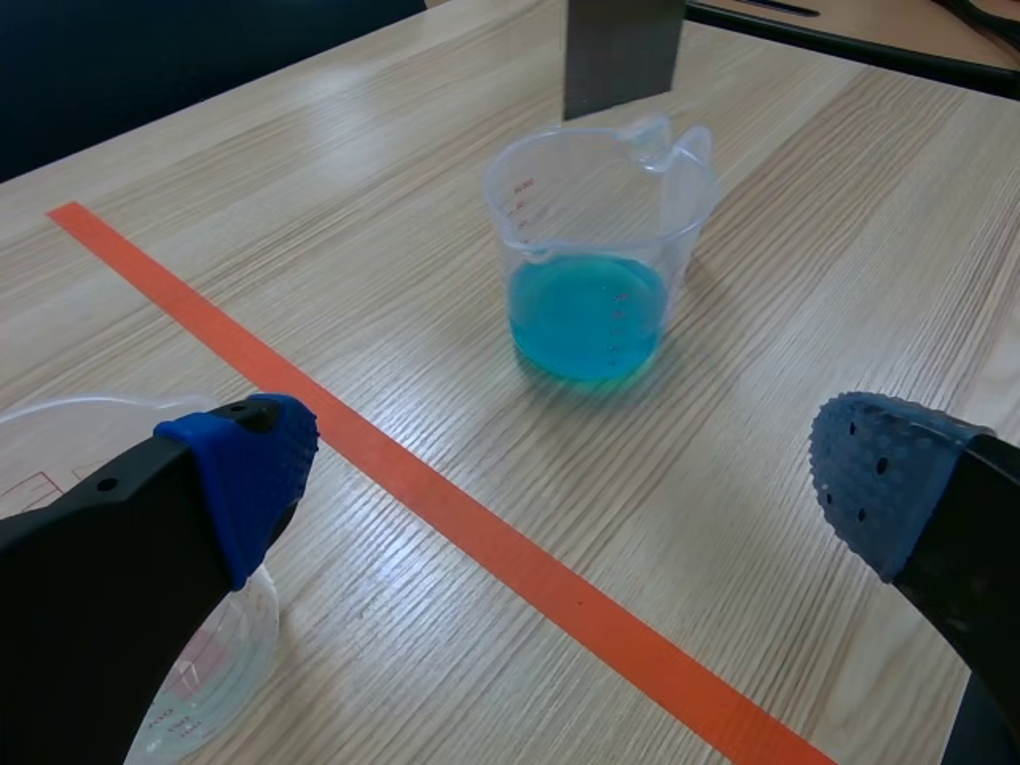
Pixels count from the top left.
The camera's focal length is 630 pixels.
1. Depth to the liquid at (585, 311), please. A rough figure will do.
approx. 10 in
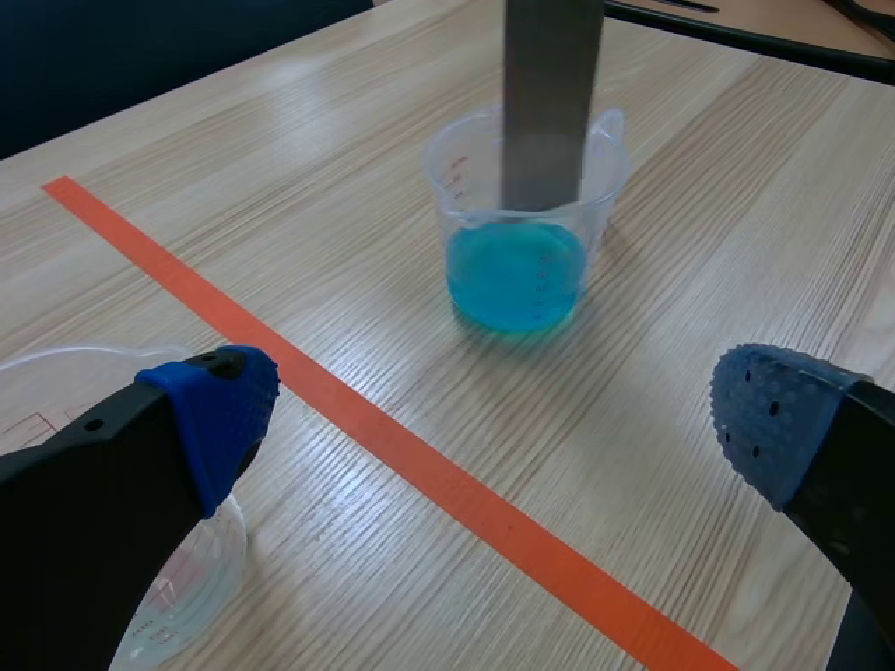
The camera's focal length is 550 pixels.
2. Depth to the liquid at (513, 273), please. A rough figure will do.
approx. 10 in
